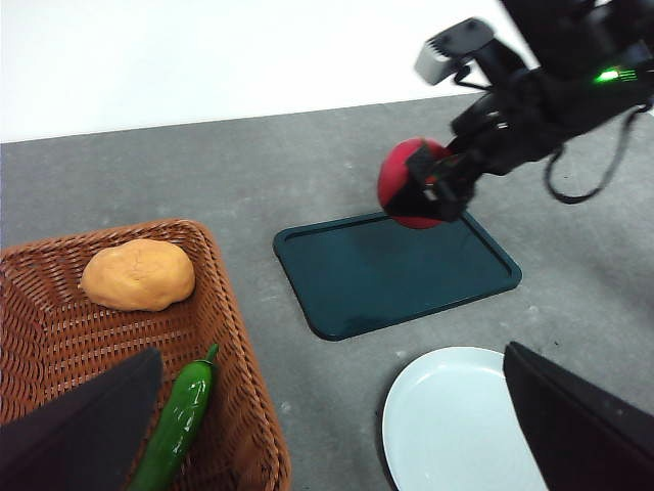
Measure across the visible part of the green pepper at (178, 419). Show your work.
Actual size: about 3.0 cm
Edge pixels: (161, 412), (198, 428)
Apparent size = sqrt((198 - 161)^2 + (428 - 412)^2) = 40 px
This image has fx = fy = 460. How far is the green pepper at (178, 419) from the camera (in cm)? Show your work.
Distance from the camera = focal length * actual size / apparent size = 460 * 3.0 / 40 = 34.5 cm
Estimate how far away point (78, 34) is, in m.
0.590
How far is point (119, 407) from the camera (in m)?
0.102
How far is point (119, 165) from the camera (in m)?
0.624
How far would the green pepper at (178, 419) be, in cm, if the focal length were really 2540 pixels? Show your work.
Distance from the camera = focal length * actual size / apparent size = 2540 * 3.0 / 40 = 190.5 cm
